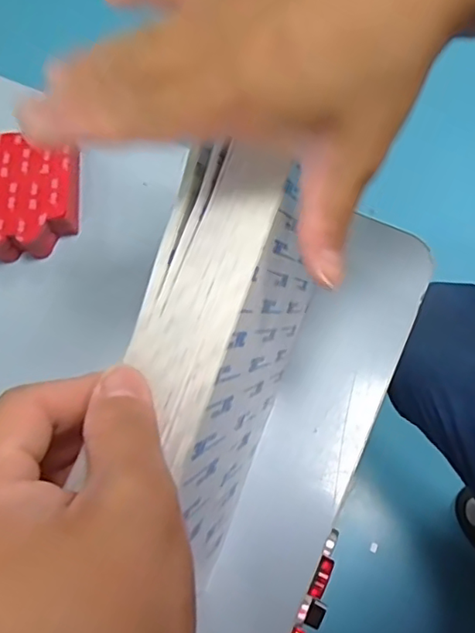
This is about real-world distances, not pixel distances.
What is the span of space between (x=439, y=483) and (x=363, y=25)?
0.764 m

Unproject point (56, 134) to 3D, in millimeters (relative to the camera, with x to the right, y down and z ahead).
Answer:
(-66, -68, 218)

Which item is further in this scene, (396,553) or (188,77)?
(396,553)

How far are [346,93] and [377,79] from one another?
0.012 metres

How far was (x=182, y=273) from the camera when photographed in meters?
0.233

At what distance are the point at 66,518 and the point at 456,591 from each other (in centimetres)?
79.2

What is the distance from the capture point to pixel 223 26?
0.693ft

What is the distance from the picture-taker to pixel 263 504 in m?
0.335

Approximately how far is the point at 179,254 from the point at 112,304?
0.155 m

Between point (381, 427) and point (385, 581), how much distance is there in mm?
213

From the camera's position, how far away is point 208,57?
0.207m

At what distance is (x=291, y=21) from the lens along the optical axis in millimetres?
189

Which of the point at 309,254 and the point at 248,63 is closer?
the point at 248,63

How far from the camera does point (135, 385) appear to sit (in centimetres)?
21.0

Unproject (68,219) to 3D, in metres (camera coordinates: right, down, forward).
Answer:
(-0.106, -0.063, 0.380)

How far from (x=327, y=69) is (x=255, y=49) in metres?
0.026

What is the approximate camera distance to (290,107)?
20.3 centimetres

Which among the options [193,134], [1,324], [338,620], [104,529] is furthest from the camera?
[338,620]

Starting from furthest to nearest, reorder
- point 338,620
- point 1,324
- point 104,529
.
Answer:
point 338,620, point 1,324, point 104,529

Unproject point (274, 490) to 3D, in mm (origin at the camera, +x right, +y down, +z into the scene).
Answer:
(23, 101, 339)

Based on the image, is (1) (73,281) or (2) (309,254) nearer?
(2) (309,254)

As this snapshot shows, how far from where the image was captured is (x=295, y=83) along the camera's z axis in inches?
7.76

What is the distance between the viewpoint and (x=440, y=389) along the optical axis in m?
0.555
